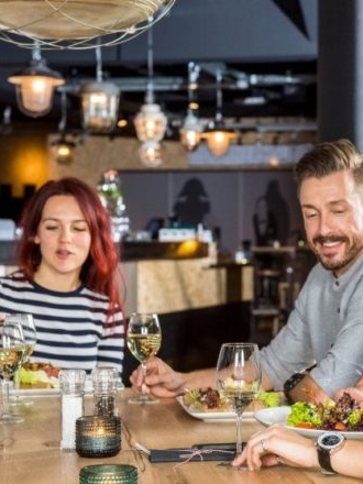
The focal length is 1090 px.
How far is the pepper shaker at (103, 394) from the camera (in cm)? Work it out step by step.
Edges: (105, 366), (105, 416)
Physical span: about 9.7 cm
Span in the image = 416 - 366 = 50 px
Distance from the camera = focal length * physical span / span in the image = 1090 * 9.7 / 50 = 211.5 cm
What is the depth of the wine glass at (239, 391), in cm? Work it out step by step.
Edges: (238, 343), (238, 453)
Physical span: about 20.2 cm
Span in the image = 453 - 343 = 110 px
Distance from the camera = focal length * physical span / span in the image = 1090 * 20.2 / 110 = 200.2 cm
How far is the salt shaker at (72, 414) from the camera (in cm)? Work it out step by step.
Edges: (72, 369), (72, 450)
Physical span: about 15.7 cm
Span in the image = 450 - 369 = 81 px
Distance from the camera = focal length * physical span / span in the image = 1090 * 15.7 / 81 = 211.3 cm
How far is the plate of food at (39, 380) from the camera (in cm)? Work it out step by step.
Edges: (13, 379), (59, 379)
Physical span: about 11.9 cm
Span in the image = 59 - 13 = 46 px
Distance from the camera = focal length * physical span / span in the image = 1090 * 11.9 / 46 = 282.0 cm
